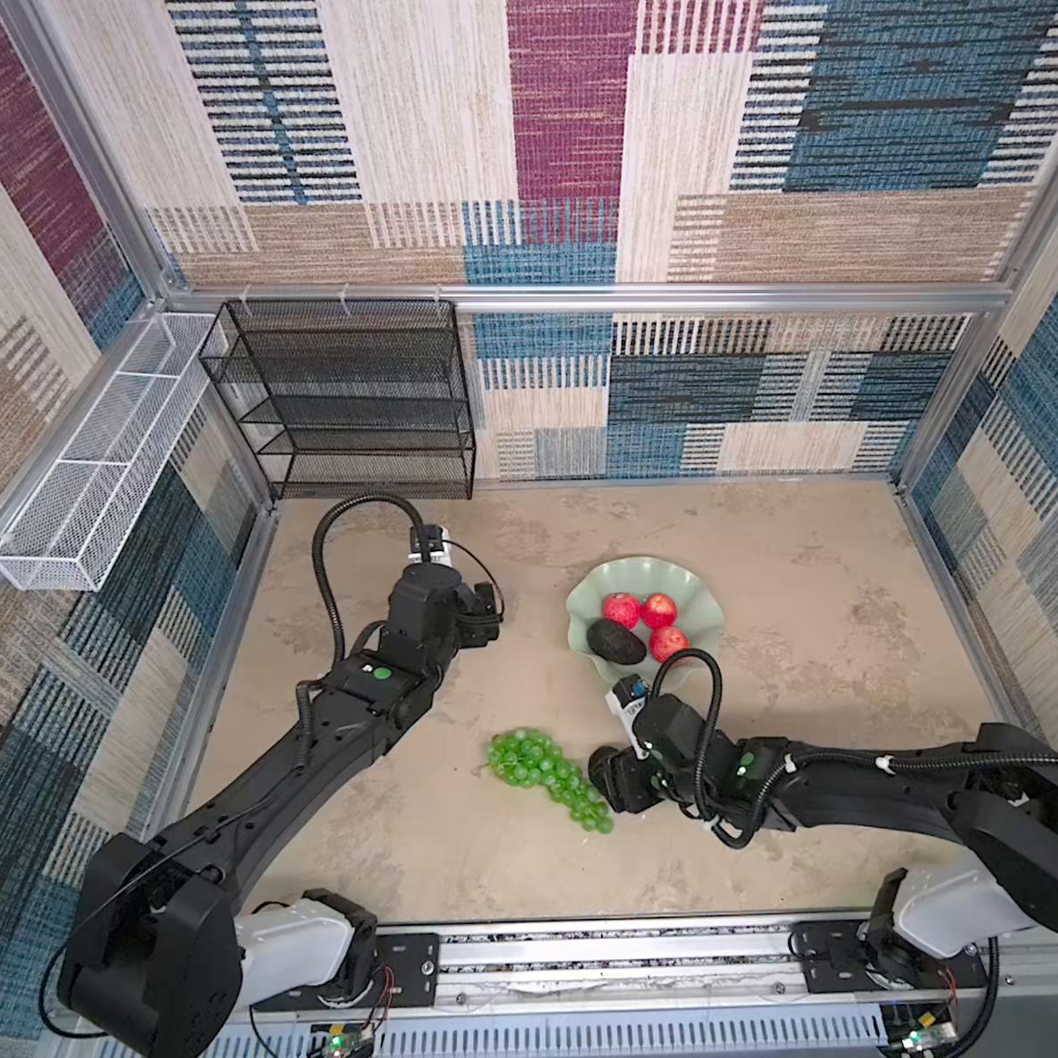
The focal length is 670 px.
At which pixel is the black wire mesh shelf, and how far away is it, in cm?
(332, 399), 112.1 cm
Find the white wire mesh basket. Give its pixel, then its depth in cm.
(66, 538), 71.3 cm
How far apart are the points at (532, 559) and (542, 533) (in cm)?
5.8
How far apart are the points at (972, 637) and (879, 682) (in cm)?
22.4
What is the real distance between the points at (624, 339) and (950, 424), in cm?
57.9
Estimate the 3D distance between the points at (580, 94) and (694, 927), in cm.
97.6
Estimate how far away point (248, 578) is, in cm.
116.0
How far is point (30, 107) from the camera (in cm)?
73.3
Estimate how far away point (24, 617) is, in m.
0.714
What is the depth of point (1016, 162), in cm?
85.4
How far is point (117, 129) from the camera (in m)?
0.801
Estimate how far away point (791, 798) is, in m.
0.593
